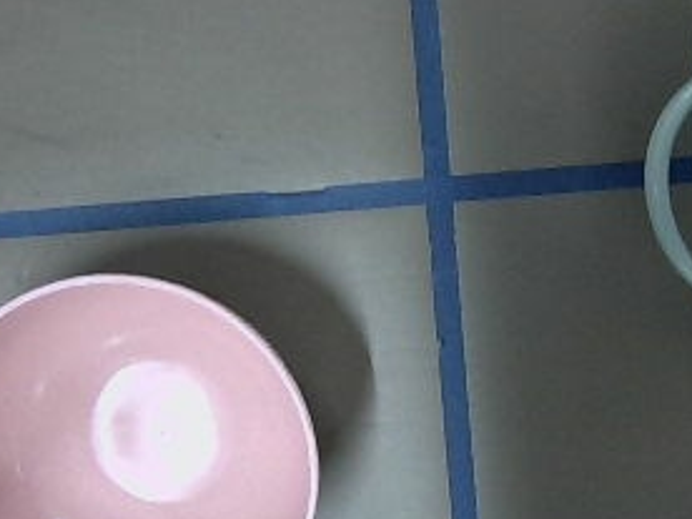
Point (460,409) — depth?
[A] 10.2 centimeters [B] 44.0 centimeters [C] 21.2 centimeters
B
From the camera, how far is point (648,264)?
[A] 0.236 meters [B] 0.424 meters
B
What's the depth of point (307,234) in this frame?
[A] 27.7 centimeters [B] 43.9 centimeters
B
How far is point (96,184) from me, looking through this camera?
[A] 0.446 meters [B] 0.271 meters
A
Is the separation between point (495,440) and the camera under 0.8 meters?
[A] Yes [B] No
A
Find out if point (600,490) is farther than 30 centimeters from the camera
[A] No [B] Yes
B
